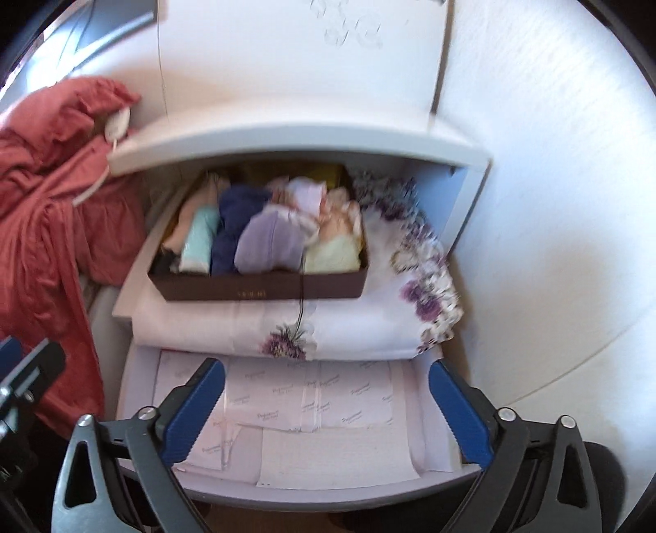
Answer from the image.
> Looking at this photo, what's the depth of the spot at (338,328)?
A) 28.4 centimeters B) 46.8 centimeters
A)
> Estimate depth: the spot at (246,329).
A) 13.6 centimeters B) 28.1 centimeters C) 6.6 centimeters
B)
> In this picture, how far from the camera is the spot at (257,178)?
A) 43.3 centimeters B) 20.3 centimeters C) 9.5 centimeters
A)
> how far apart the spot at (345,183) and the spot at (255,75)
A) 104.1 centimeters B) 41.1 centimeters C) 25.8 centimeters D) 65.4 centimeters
C)
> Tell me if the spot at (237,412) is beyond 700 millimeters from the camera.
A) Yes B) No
B)
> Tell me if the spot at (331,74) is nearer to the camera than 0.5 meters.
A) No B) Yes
B)
